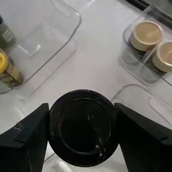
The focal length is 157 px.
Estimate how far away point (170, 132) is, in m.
0.07
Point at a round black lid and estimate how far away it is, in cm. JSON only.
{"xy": [82, 126], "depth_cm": 9.1}
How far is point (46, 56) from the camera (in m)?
0.45
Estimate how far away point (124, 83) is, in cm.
40.2
